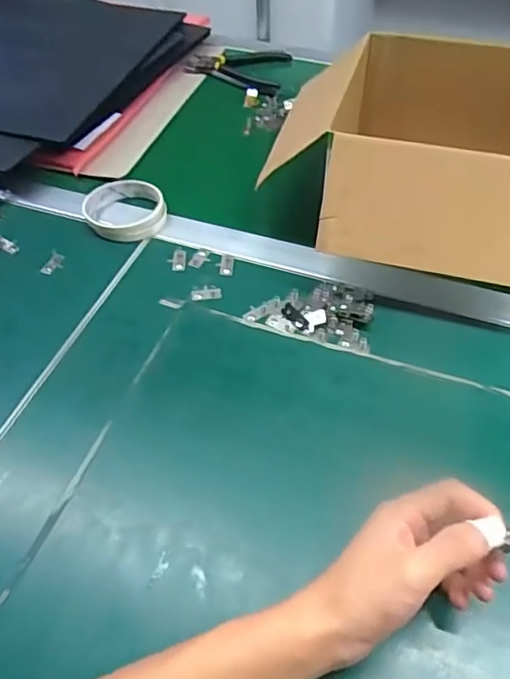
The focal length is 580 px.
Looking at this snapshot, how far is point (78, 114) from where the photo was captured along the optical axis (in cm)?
70.5

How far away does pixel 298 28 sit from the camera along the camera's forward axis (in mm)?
1115

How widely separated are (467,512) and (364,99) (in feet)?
1.692

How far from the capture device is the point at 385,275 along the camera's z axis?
1.872 feet

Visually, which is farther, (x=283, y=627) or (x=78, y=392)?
(x=78, y=392)

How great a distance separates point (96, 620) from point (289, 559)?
13.7 cm

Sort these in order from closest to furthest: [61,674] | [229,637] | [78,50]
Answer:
[229,637] → [61,674] → [78,50]

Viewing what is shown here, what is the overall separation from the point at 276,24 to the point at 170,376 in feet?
2.846

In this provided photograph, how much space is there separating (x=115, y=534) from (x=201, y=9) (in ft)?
3.811

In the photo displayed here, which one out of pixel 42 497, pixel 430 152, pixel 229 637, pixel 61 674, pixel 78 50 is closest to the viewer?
pixel 229 637

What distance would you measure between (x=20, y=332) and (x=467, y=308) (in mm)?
420

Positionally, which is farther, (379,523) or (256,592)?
(256,592)

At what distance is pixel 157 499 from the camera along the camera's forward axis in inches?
16.81

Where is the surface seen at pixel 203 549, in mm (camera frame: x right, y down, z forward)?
(-36, 147, 405)

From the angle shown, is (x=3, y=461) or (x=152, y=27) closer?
(x=3, y=461)

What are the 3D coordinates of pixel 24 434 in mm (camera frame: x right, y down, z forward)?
(-188, 78, 471)

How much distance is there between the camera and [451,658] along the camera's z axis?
36.2cm

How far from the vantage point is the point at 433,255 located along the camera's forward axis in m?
0.503

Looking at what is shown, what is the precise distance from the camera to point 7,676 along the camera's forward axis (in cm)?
38.3

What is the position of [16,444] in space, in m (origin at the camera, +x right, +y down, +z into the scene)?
(-0.192, 0.085, 0.464)

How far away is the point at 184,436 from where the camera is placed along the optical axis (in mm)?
453

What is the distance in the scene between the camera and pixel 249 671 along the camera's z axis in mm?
305

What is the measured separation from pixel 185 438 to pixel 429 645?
0.720 feet
